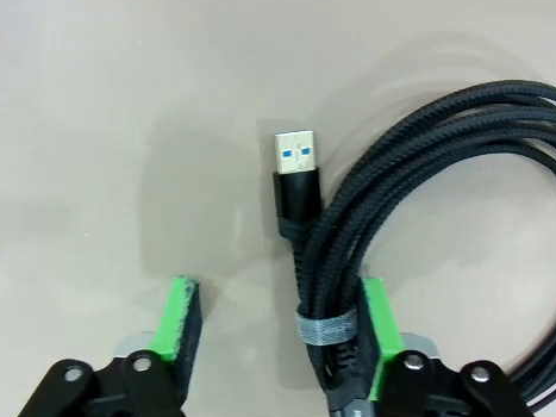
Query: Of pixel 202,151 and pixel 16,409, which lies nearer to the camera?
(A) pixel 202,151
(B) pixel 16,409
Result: (A)
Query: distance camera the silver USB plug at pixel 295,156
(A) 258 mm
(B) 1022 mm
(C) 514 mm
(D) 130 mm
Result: (D)
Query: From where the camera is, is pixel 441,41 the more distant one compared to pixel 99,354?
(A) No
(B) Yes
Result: (A)
